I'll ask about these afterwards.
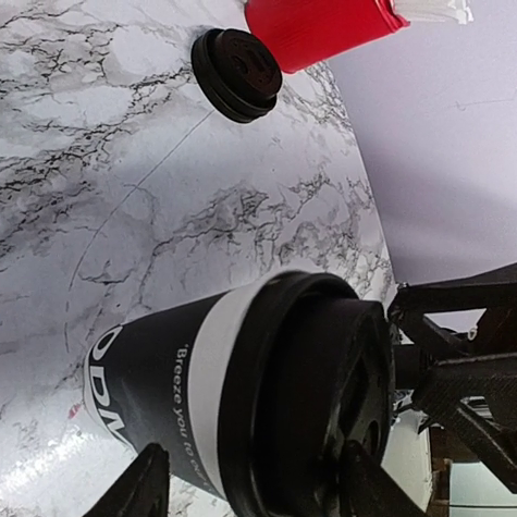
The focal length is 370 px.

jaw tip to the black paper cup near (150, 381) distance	3.8 cm
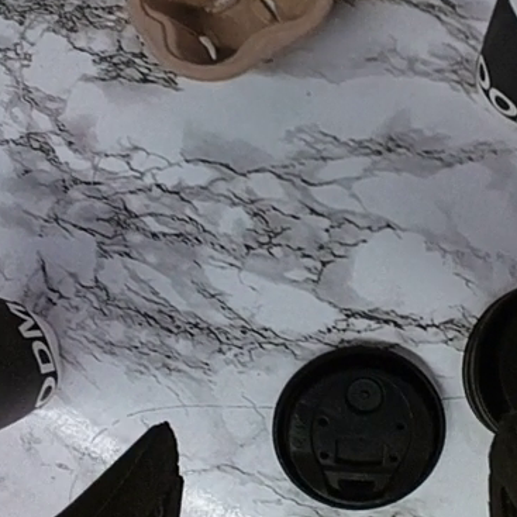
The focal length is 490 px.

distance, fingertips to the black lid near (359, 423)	13.8 cm
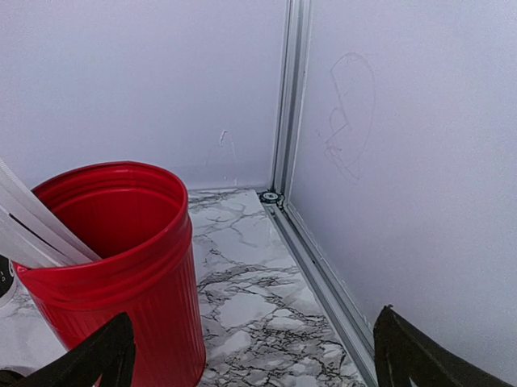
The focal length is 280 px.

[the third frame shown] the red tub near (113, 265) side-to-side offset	Left by 5.3 cm
